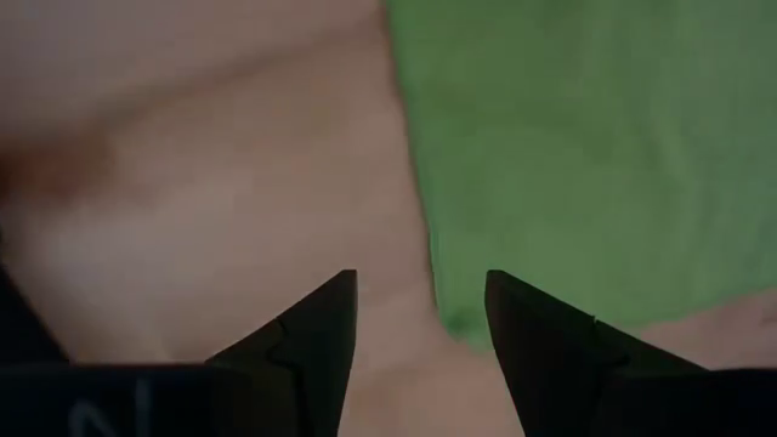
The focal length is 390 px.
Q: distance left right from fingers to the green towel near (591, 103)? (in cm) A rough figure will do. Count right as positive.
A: 10
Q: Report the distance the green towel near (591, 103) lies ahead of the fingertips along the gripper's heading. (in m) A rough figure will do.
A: 0.13
